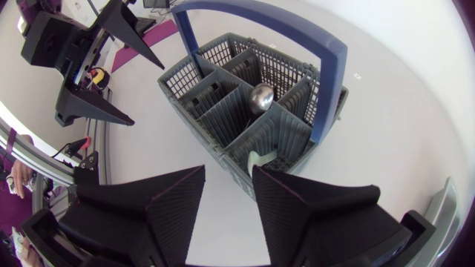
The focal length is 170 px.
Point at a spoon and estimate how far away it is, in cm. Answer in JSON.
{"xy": [261, 96], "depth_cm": 17.2}
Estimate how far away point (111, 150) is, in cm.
34.6
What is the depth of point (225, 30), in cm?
51.0
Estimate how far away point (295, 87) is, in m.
0.188
